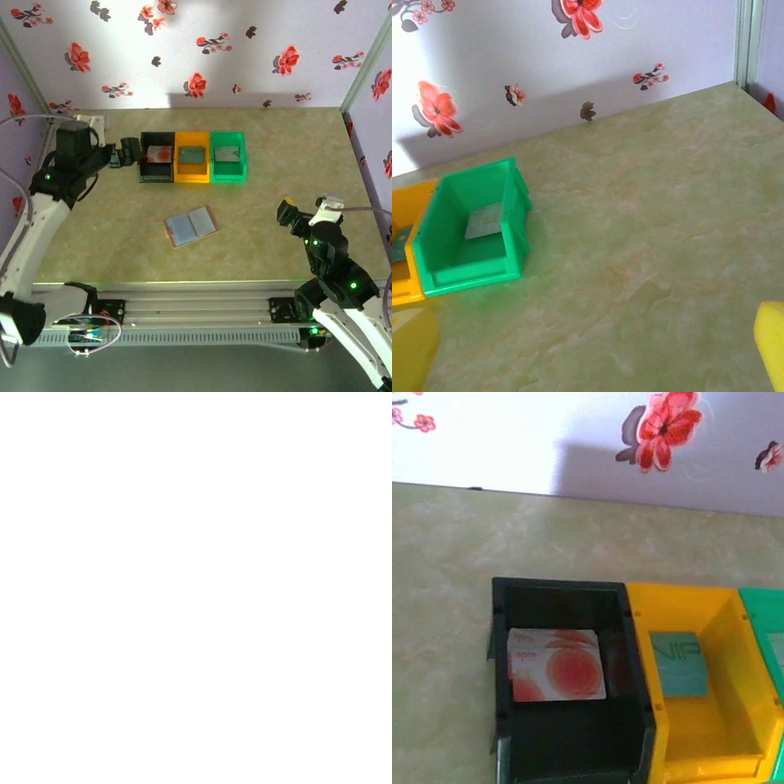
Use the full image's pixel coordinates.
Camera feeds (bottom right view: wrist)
### Can you see if the credit cards @ x=679, y=663 is left of the fingertips?
no

### Can you see if the black bin @ x=575, y=757 is left of the fingertips?
yes

### Can you see if the red-patterned card @ x=557, y=665 is left of the fingertips?
yes

### How far ahead, along the approach direction, is the credit cards @ x=679, y=663 from the gripper fingers? Answer in a sentence.
That'd be 32.9 centimetres.

### If the hand keeps moving straight where it points, how far until the fingertips are level with the red-patterned card @ x=557, y=665? Answer in a sentence.
It's 29.1 centimetres.

